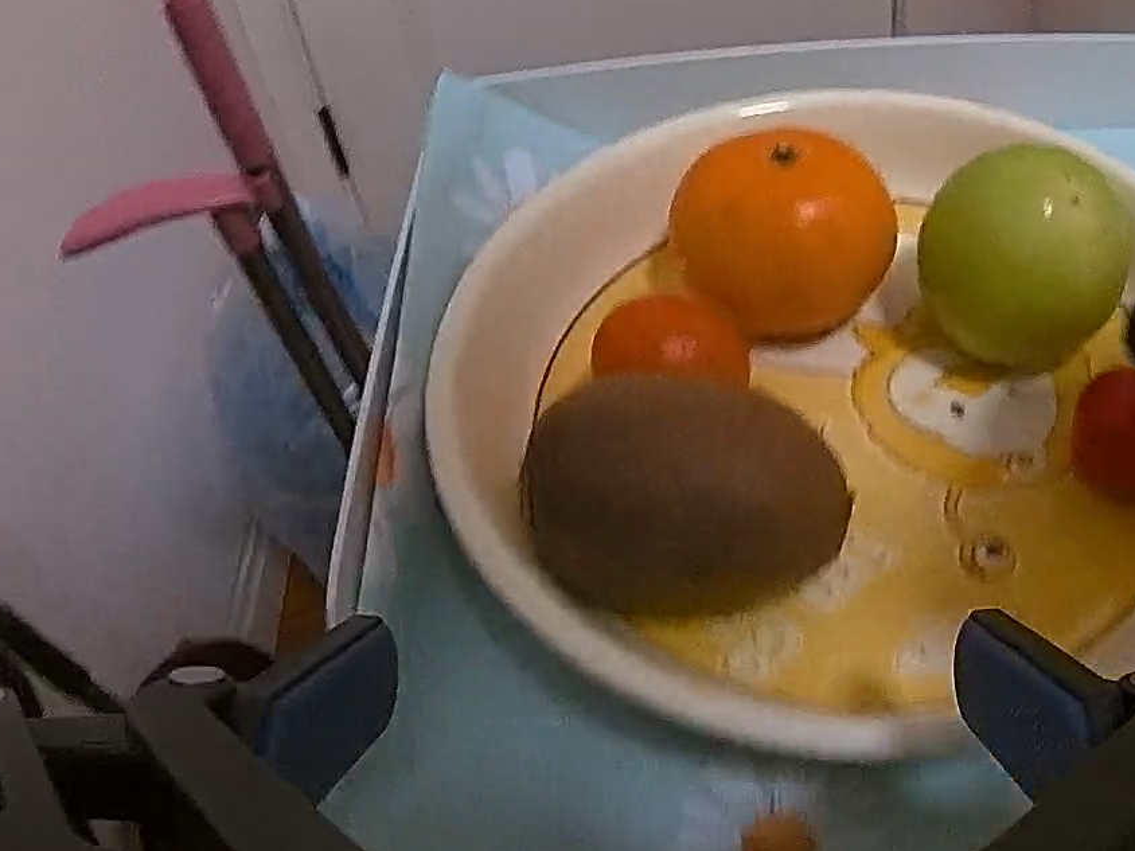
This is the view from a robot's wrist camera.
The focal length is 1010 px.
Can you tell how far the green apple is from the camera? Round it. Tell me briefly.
From where the picture was taken, the green apple is about 21cm away.
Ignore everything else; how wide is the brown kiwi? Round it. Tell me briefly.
A grasp on the brown kiwi requires a jaw opening of about 6cm.
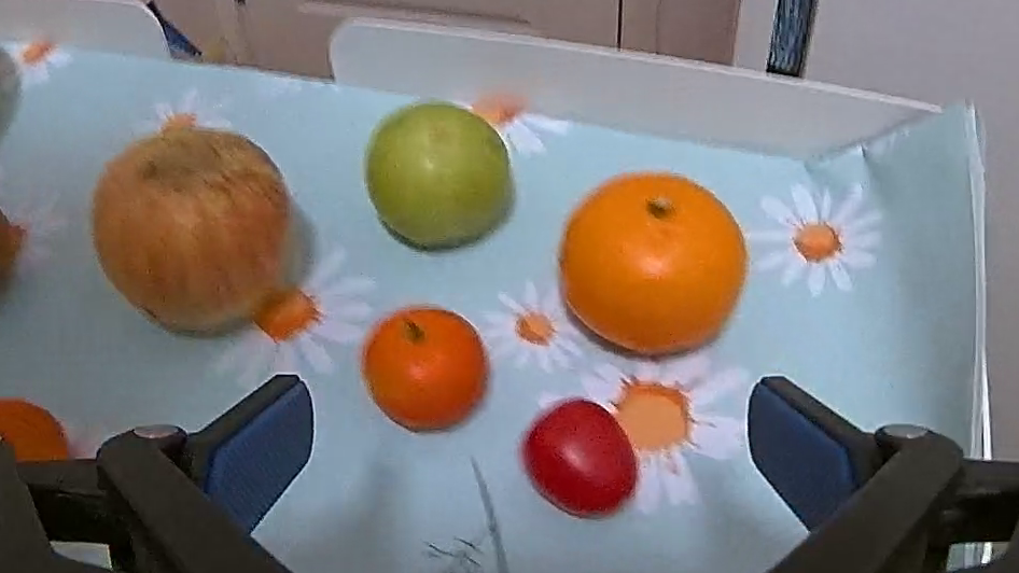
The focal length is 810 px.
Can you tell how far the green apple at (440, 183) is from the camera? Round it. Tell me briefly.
From where the picture was taken, the green apple at (440, 183) is about 27cm away.
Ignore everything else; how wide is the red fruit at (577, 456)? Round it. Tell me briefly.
A grasp on the red fruit at (577, 456) requires a jaw opening of about 3cm.
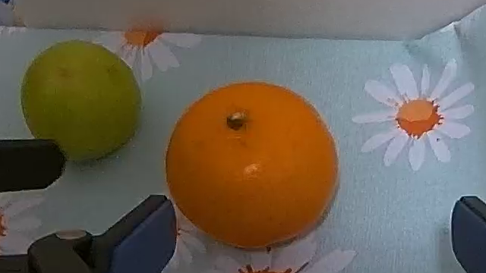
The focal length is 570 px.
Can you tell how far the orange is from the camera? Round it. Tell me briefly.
From where the picture was taken, the orange is about 18cm away.
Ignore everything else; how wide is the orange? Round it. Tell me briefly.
A grasp on the orange requires a jaw opening of about 6cm.
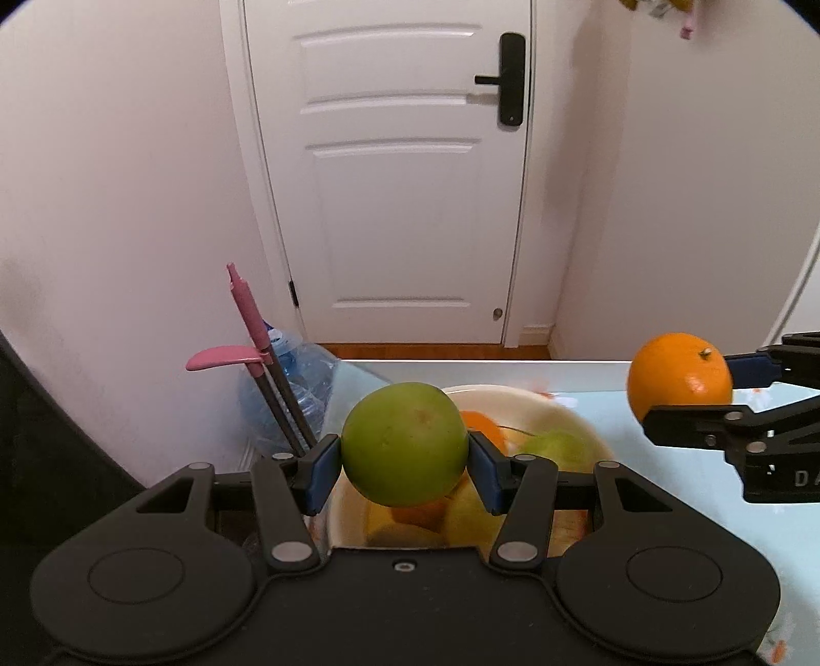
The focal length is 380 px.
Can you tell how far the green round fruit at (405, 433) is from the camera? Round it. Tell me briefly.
From where the picture was taken, the green round fruit at (405, 433) is about 12cm away.
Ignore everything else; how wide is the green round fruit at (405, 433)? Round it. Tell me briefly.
A grasp on the green round fruit at (405, 433) requires a jaw opening of about 4cm.
